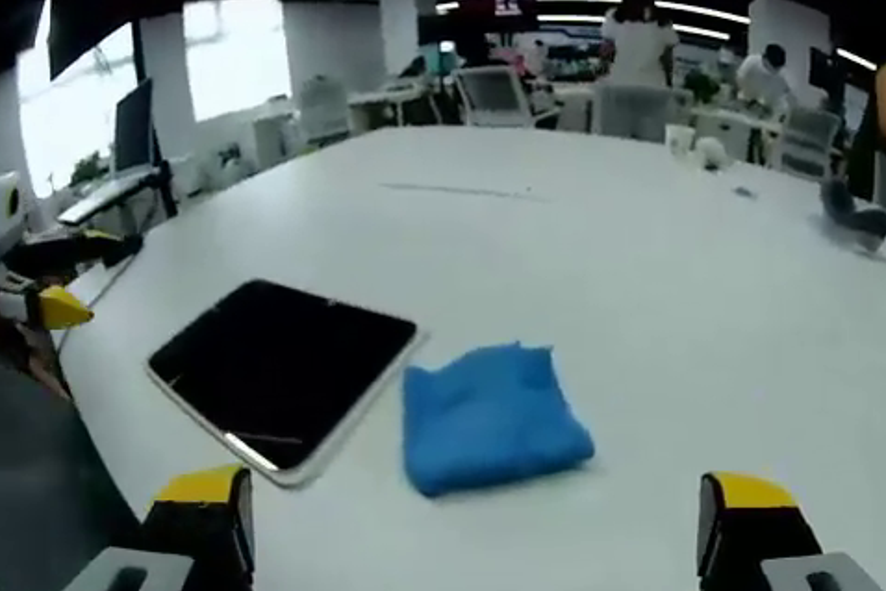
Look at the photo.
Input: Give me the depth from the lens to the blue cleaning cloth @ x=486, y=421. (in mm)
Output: The camera is 204 mm from the blue cleaning cloth @ x=486, y=421.
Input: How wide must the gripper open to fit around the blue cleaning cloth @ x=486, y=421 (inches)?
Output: Approximately 3.7 in.
